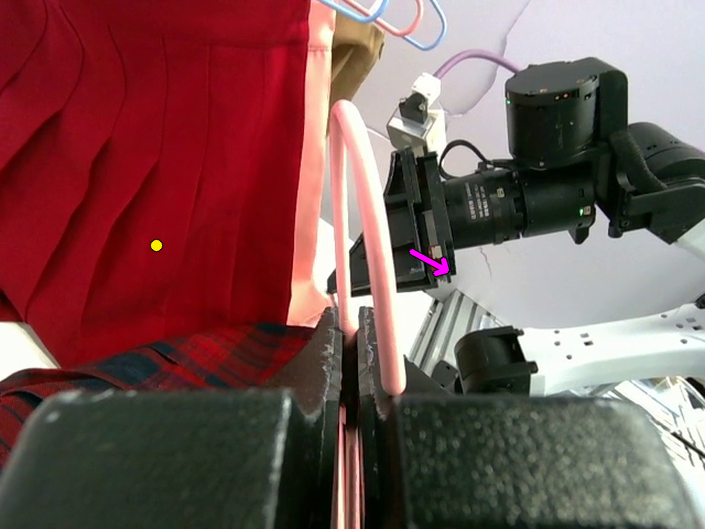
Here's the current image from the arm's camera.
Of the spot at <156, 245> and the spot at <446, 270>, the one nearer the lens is the spot at <446, 270>.
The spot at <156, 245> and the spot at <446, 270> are 23.5 cm apart.
